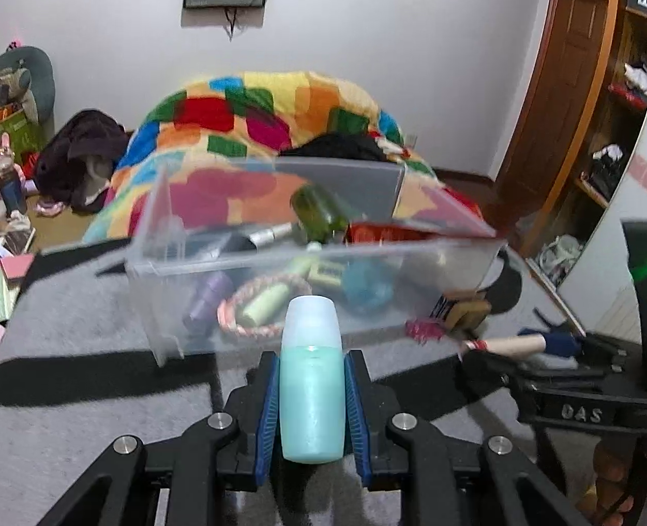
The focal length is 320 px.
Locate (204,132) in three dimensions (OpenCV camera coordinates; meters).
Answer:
(-0.283, -0.319, 0.684)

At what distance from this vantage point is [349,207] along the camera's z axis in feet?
1.113

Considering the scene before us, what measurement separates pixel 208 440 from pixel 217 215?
0.842ft

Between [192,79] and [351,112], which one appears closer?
[351,112]

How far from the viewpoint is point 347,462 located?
0.141m

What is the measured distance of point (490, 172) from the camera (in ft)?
7.650

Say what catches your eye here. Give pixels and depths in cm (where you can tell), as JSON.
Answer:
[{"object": "clear plastic box", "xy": [254, 277]}, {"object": "grey blanket", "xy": [81, 387], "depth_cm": 14.0}, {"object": "turquoise bottle", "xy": [311, 387], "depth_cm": 10.5}]

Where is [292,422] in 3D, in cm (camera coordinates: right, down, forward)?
(-1.0, 5.4, 9.8)

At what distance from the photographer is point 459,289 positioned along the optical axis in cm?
23.5

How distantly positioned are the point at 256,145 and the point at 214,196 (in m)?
0.531

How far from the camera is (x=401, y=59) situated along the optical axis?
5.185 feet

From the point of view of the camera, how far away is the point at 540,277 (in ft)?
4.292

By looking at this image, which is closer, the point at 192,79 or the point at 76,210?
the point at 76,210

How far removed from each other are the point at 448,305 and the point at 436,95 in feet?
6.697

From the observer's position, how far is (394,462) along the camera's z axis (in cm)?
6.4

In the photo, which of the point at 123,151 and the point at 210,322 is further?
the point at 123,151

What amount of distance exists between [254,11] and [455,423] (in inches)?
69.88

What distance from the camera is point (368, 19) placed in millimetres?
1372
